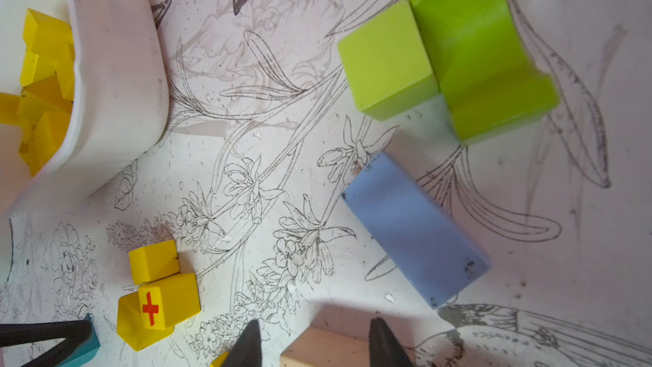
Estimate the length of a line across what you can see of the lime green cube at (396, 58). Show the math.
True size ≈ 3.0 cm
Endpoints: (347, 76), (425, 48)
Size in the image = sqrt((425 - 347)^2 + (76 - 48)^2) = 83 px
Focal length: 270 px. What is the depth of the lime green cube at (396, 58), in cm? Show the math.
Depth = focal length * true size / size in the image = 270 * 3.0 / 83 = 9.8 cm
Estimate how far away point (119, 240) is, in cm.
27.1
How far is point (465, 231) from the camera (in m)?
0.117
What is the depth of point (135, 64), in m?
0.188
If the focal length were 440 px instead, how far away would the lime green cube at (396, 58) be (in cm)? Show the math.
Depth = focal length * true size / size in the image = 440 * 3.0 / 83 = 15.9 cm
